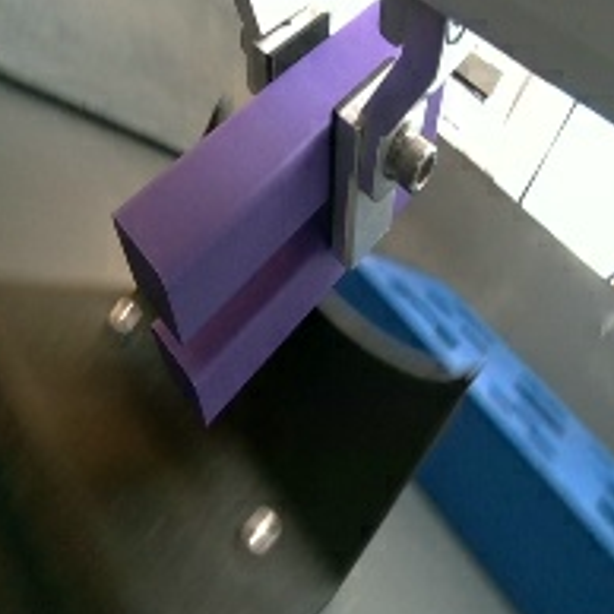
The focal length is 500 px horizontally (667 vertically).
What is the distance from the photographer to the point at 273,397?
0.17 meters

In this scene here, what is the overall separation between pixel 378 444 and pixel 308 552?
36 mm

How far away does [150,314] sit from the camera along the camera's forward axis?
19.4 cm

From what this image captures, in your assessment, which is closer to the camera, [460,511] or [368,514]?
[368,514]

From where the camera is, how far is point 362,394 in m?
0.16

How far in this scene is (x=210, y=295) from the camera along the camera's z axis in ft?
0.37

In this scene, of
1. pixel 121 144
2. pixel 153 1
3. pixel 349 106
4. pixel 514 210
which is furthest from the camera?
pixel 514 210

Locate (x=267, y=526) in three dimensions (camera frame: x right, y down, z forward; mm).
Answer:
(-12, 48, 145)

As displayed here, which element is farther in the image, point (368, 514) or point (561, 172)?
point (561, 172)

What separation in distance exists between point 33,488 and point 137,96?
0.29 metres

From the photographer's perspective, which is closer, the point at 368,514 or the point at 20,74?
the point at 368,514

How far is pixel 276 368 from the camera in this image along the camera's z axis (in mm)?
172

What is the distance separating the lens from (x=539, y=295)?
0.53 metres

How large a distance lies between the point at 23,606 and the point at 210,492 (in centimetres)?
5.8

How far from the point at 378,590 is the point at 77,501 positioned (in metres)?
0.11

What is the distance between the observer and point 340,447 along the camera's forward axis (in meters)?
0.16

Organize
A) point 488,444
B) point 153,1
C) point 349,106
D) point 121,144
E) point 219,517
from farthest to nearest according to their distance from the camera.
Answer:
1. point 153,1
2. point 121,144
3. point 488,444
4. point 219,517
5. point 349,106

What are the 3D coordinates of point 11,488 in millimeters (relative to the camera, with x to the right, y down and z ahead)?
(-69, 32, 114)

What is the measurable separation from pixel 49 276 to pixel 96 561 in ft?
0.33

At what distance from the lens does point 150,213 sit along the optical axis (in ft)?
0.34

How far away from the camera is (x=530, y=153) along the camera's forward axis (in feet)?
3.67

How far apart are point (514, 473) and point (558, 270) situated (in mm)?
347

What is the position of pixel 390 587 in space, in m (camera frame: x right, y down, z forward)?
(0.032, 0.081, 0.191)
